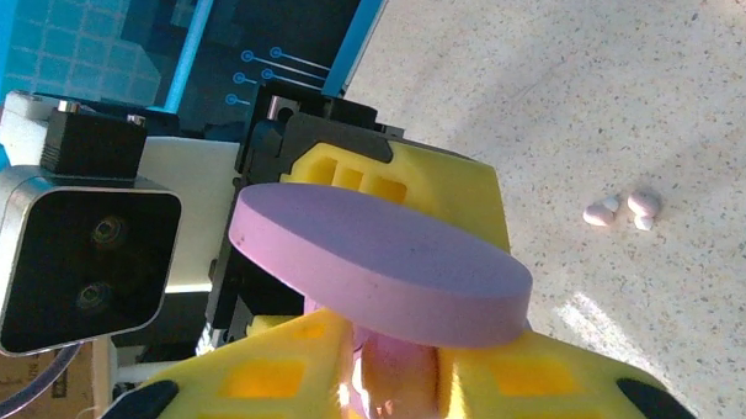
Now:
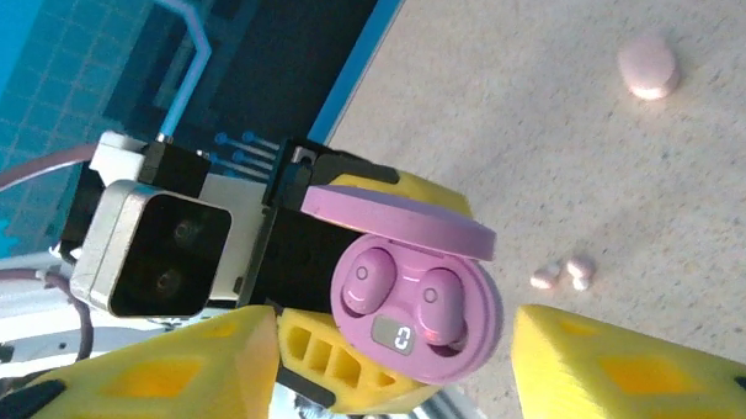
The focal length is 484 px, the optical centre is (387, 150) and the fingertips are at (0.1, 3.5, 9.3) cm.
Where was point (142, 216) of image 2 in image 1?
[27, 224]
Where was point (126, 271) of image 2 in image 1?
[16, 295]
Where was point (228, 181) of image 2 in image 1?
[184, 146]
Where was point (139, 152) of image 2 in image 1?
[45, 123]
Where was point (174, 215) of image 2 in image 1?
[87, 212]
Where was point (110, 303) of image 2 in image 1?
out of view
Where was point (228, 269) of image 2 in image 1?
[193, 255]
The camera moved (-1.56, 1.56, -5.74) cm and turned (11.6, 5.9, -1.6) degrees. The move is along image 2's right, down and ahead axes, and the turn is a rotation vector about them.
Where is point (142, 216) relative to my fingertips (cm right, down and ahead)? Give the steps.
Same point in image 1: (27, 224)
Lens distortion: small
Corrected for the turn = (27, 224) rotated by (-11.6, -5.9, 1.6) degrees = (-85, 328)
Disparity in x = -85 - 142 = -227 px
Pixels from centre = -85 - 387 = -472 px
Depth = (focal length × move right - pixels from centre × move ahead) / disparity = (484 × (-1.56) - (-472) × (-5.74)) / (-227) = (-755.04 - 2709.28) / (-227) = -3464.32 / (-227) = 15.3 cm
Right of the camera = (x - centre x) × depth / focal length = (142 - 387) × 15.3 / 484 = -7.7 cm
Down from the camera = (y - centre y) × depth / focal length = (216 - 150) × 15.3 / 484 = 2.1 cm
Offset = (right, down, depth) - fingertips = (-7.7, 2.1, 15.3) - (0.1, 3.5, 9.3) = (-7.8, -1.4, 6.0) cm
Between the fingers? no
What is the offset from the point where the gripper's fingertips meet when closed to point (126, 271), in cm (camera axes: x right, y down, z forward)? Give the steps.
Same point in image 1: (16, 295)
Lens distortion: small
Corrected for the turn = (16, 295) rotated by (-11.6, -5.9, 1.6) degrees = (-117, 418)
Disparity in x = -117 - 126 = -243 px
Pixels from centre = -117 - 387 = -504 px
Depth = (focal length × move right - pixels from centre × move ahead) / disparity = (484 × (-1.56) - (-504) × (-5.74)) / (-243) = (-755.04 - 2892.96) / (-243) = -3648 / (-243) = 15.0 cm
Right of the camera = (x - centre x) × depth / focal length = (126 - 387) × 15.0 / 484 = -8.1 cm
Down from the camera = (y - centre y) × depth / focal length = (271 - 150) × 15.0 / 484 = 3.8 cm
Offset = (right, down, depth) - fingertips = (-8.1, 3.8, 15.0) - (0.1, 3.5, 9.3) = (-8.2, 0.3, 5.7) cm
Between the fingers? no
